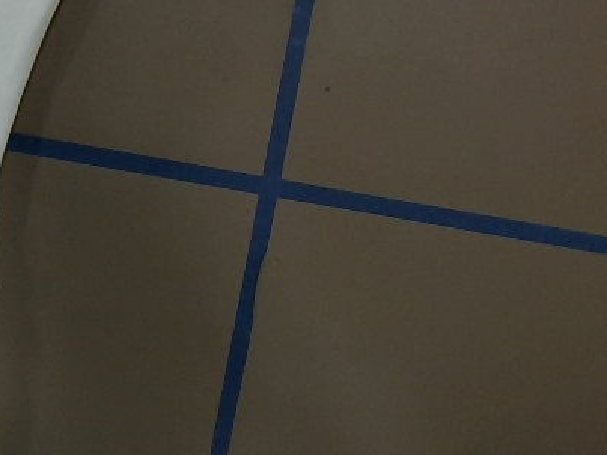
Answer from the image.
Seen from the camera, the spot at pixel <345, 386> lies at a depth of 15.4 in.
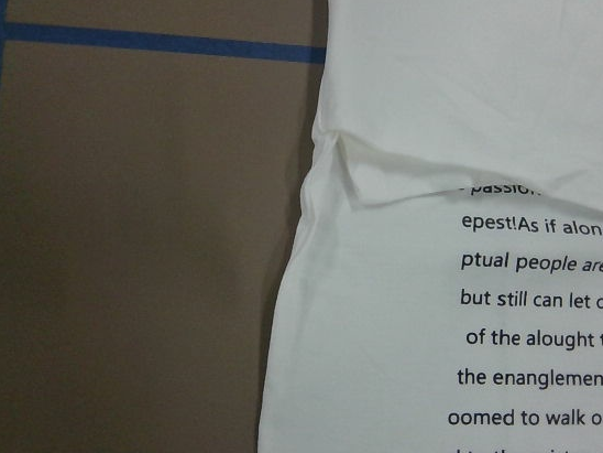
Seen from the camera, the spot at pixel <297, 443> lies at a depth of 10.8 in.
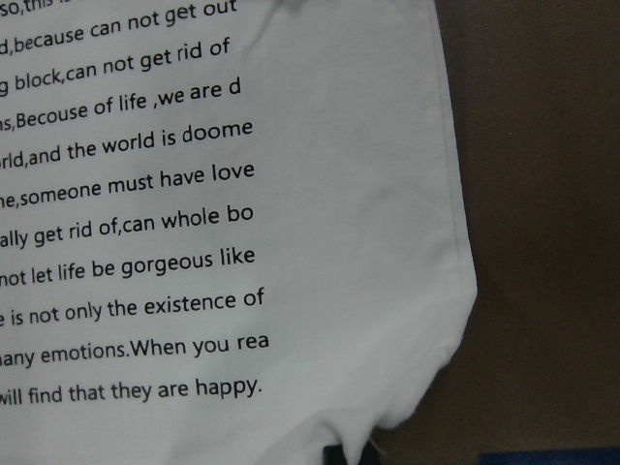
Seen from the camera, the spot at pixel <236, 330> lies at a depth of 9.0 in.
